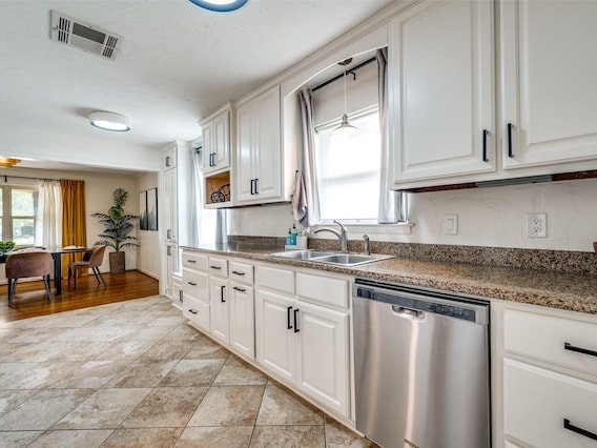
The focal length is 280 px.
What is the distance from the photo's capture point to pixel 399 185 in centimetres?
159

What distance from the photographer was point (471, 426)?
3.48ft

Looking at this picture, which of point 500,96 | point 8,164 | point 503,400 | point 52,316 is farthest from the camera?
point 8,164

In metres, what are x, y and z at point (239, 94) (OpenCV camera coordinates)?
(-0.58, -1.29, 2.84)

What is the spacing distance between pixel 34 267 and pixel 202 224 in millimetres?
2809

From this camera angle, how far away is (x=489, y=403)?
102cm

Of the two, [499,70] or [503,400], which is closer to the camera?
[503,400]

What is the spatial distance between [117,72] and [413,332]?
2.93 m

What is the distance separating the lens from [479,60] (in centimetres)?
125

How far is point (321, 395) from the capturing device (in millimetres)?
1672

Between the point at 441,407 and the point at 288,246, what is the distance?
1658 millimetres

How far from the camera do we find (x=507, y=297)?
0.97 meters

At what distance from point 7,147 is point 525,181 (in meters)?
5.26

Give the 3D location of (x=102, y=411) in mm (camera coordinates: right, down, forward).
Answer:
(-1244, 1196, 1855)

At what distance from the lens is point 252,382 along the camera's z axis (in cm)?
211

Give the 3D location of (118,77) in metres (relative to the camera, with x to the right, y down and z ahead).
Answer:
(-1.56, -1.27, 2.52)

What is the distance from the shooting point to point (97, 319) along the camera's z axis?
3.67 m

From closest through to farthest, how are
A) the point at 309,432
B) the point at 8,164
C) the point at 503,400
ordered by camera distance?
the point at 503,400 → the point at 309,432 → the point at 8,164

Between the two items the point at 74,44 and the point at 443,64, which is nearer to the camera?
the point at 443,64

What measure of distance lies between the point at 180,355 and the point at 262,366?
2.90 ft

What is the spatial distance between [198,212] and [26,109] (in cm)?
214

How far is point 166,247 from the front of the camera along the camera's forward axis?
4.66 m

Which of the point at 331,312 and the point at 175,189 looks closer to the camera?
the point at 331,312
